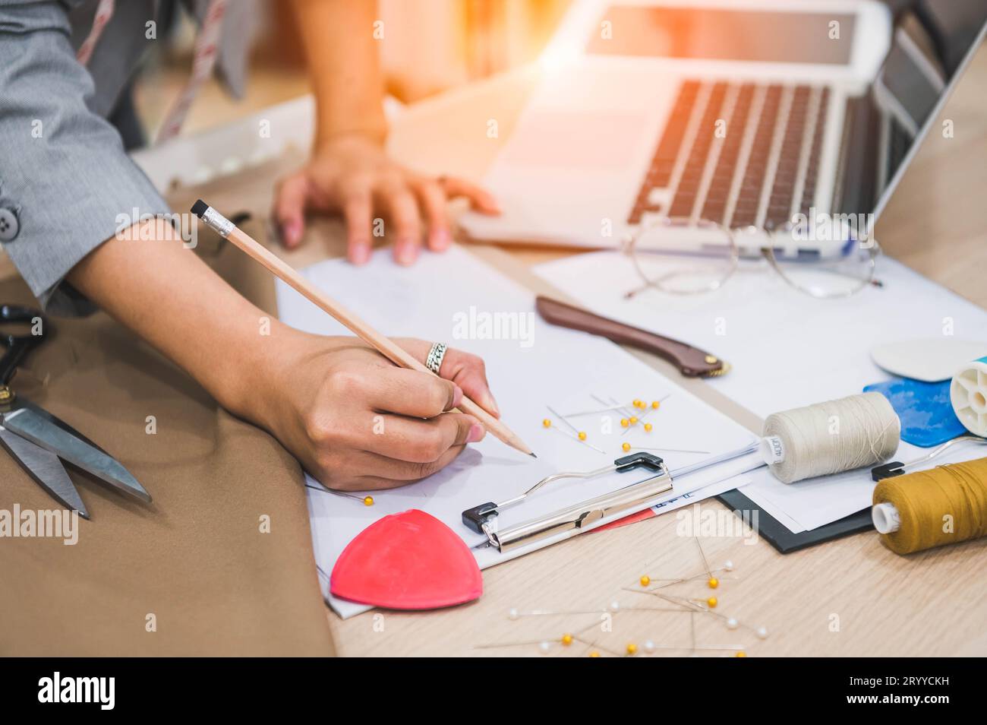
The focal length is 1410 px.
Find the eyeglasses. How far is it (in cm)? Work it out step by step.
Location: (721, 257)
Endpoints: (625, 251), (874, 273)
Size in pixels = √((874 − 625)² + (273 − 251)²) = 250 px
Real size ≈ 12.9 cm
Distance from the camera = focal length × real size / size in pixels = 1410 × 12.9 / 250 = 72.8 cm
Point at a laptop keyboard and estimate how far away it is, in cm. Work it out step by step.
Location: (736, 154)
Endpoints: (638, 194), (825, 117)
Size in pixels = √((825 − 638)² + (194 − 117)²) = 202 px
Real size ≈ 11.5 cm
Distance from the camera = focal length × real size / size in pixels = 1410 × 11.5 / 202 = 80.3 cm
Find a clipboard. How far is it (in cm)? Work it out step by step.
Location: (790, 539)
Endpoints: (716, 497), (871, 529)
Size in pixels = √((871 − 716)² + (529 − 497)²) = 158 px
Real size ≈ 6.1 cm
Distance from the camera = focal length × real size / size in pixels = 1410 × 6.1 / 158 = 54.4 cm
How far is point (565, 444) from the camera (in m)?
0.591
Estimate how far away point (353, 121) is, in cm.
83.3
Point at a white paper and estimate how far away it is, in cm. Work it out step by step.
Location: (518, 394)
Endpoints: (282, 315), (755, 465)
Size in pixels = √((755 − 282)² + (465 − 315)²) = 496 px
Real size ≈ 22.2 cm
Distance from the camera = focal length × real size / size in pixels = 1410 × 22.2 / 496 = 63.1 cm
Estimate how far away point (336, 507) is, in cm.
56.3
